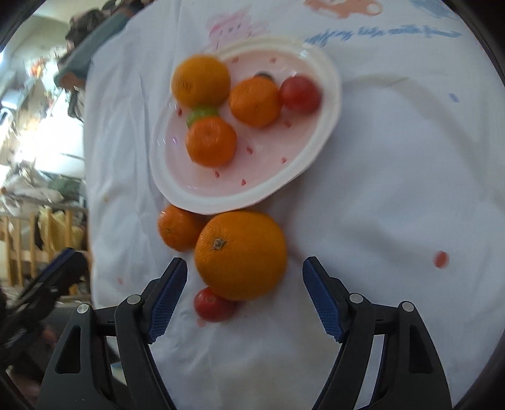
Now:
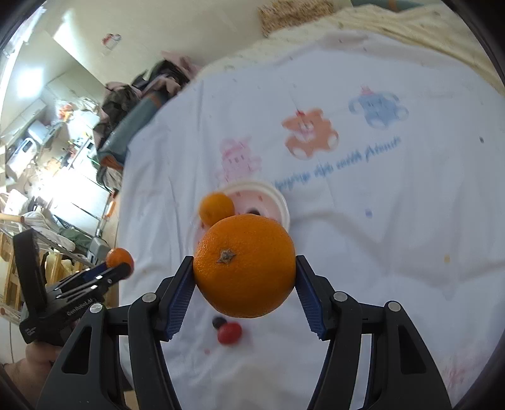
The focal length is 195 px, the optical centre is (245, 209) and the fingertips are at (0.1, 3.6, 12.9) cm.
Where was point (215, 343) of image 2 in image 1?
[208, 320]
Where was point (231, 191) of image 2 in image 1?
[224, 57]
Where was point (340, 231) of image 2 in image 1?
[421, 111]
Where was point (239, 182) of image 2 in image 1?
[237, 43]
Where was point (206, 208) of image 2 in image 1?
[182, 77]
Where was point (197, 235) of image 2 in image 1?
[171, 123]
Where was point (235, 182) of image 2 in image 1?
[230, 46]
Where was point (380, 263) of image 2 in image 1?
[481, 177]
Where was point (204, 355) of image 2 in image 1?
[196, 328]
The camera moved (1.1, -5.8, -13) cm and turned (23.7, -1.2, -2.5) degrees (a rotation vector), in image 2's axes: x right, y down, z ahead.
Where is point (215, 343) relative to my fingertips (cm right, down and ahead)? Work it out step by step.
In image 1: (208, 320)
Lens distortion: too large to triangulate
Depth ≈ 23.7 cm
Right of the camera ≈ -4.4 cm
Down from the camera ≈ 20.0 cm
Offset = (right, down, depth) - fingertips = (-4.4, 20.0, 23.7) - (0.1, 3.6, 12.9) = (-4.5, 16.4, 10.8) cm
Would the fingertips close on that exact spot? no
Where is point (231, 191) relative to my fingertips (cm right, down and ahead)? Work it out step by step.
In image 1: (224, 57)
Lens distortion: too large to triangulate
Depth ≈ 36.1 cm
Right of the camera = (x - centre x) * depth / focal length = (231 - 245) * 36.1 / 195 = -2.6 cm
Down from the camera = (y - centre y) * depth / focal length = (191 - 209) * 36.1 / 195 = -3.3 cm
Offset = (right, down, depth) - fingertips = (-2.6, -3.3, 36.1) - (0.1, 3.6, 12.9) = (-2.7, -6.9, 23.2) cm
Would the fingertips close on that exact spot? no
